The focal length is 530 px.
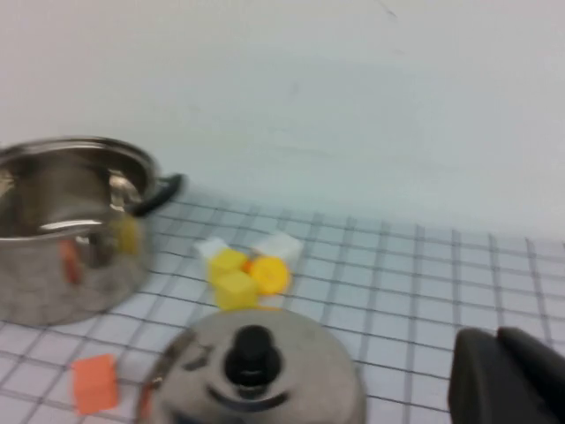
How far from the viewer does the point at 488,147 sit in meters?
0.70

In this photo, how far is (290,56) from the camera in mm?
685

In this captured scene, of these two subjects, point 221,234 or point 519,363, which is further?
point 221,234

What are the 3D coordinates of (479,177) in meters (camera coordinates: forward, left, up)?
(0.721, -0.266, 0.061)

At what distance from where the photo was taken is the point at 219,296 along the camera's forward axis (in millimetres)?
614

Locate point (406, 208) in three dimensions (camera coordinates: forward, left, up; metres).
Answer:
(0.772, -0.181, 0.021)

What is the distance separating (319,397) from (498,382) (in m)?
0.41

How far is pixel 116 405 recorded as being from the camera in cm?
50.2

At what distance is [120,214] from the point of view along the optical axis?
0.56 m

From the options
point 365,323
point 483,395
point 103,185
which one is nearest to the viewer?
point 483,395

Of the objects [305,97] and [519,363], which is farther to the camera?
[305,97]

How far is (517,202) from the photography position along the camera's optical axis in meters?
0.73

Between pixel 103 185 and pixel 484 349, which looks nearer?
pixel 484 349

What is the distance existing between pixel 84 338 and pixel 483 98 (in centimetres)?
54.2

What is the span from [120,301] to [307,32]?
39.5 centimetres

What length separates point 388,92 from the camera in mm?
684

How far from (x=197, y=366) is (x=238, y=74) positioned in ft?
1.29

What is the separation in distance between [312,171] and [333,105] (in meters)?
0.11

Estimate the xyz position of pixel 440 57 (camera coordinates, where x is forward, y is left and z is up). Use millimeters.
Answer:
(648, -192, 199)

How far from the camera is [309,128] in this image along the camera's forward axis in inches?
28.98

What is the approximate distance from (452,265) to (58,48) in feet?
1.99

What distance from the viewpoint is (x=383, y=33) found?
646mm

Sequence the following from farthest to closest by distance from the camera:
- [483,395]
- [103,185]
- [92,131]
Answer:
[92,131]
[103,185]
[483,395]
